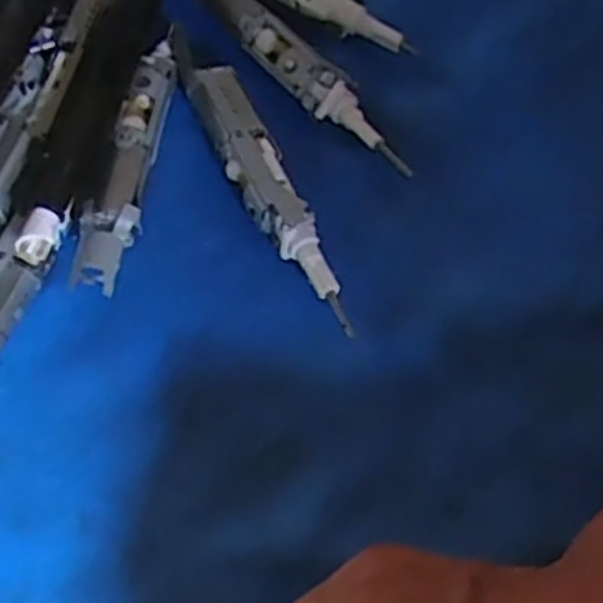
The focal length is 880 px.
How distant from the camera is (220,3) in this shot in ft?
1.170

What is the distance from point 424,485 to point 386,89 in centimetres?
16.0

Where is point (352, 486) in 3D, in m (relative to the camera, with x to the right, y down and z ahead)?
(0.016, 0.058, 0.271)

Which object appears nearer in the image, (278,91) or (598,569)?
(598,569)

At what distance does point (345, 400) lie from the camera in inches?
11.16

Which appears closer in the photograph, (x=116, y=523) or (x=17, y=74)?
(x=116, y=523)

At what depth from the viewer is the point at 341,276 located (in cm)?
29.9

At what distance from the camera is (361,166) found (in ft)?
1.068

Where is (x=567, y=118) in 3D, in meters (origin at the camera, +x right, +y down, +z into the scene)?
(0.104, -0.072, 0.347)

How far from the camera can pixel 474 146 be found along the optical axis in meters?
0.335

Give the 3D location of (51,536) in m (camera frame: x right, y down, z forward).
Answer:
(-0.077, 0.073, 0.270)

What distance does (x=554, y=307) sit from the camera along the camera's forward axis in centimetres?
30.5

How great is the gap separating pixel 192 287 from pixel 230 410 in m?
0.049

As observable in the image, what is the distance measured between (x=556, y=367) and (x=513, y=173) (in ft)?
0.260

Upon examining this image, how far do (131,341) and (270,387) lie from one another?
0.052 metres

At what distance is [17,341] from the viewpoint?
0.983 ft

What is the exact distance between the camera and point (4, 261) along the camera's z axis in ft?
0.981

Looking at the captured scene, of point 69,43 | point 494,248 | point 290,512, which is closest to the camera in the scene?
point 290,512

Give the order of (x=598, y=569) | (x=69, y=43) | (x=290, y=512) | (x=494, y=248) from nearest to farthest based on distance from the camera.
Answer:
(x=598, y=569) < (x=290, y=512) < (x=494, y=248) < (x=69, y=43)

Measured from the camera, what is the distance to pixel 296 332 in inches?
11.69

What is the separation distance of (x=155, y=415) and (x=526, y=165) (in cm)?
16.7

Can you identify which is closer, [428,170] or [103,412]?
[103,412]

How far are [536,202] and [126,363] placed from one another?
16.0cm
